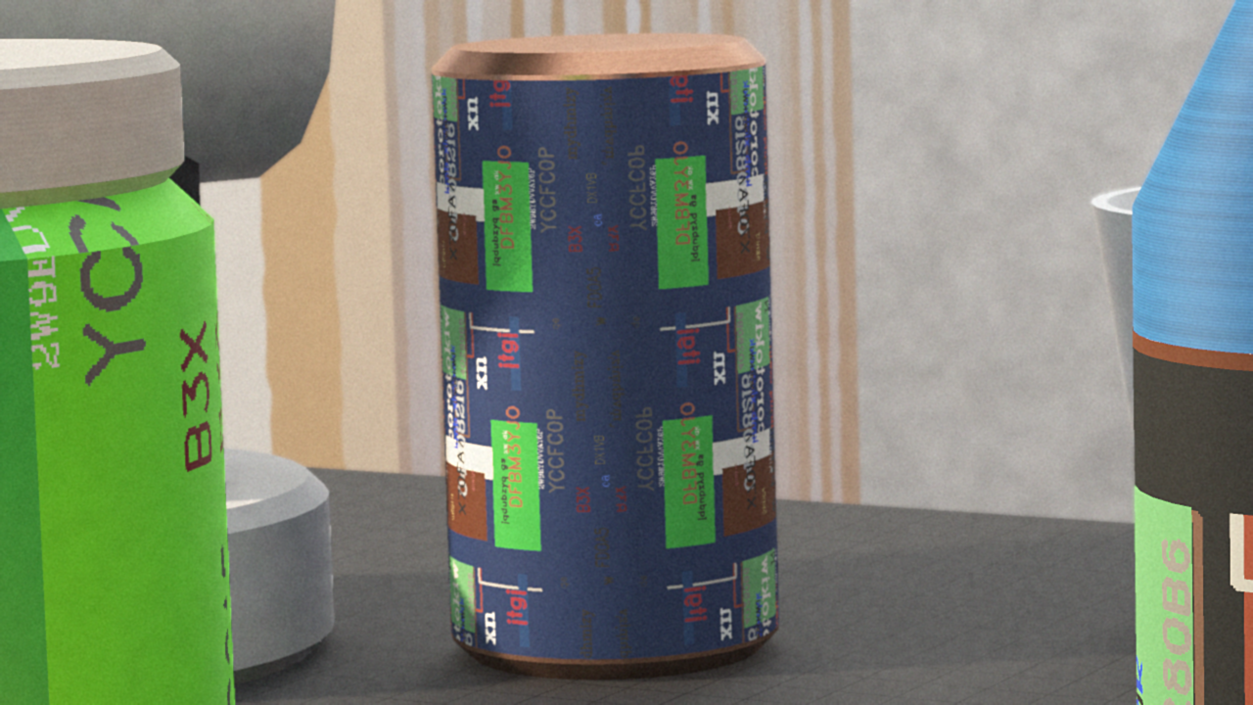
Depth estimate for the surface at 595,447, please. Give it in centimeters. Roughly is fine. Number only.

78

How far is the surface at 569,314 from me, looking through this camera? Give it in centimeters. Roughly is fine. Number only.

78

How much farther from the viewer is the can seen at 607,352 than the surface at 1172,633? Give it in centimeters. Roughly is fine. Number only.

25

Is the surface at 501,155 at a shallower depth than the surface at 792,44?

yes

